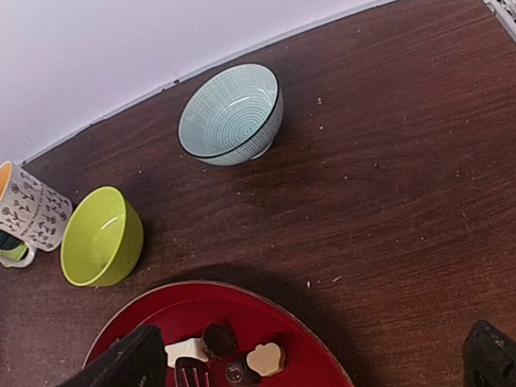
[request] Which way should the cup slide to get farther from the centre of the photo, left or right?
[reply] left
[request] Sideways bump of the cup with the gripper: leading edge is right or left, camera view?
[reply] left
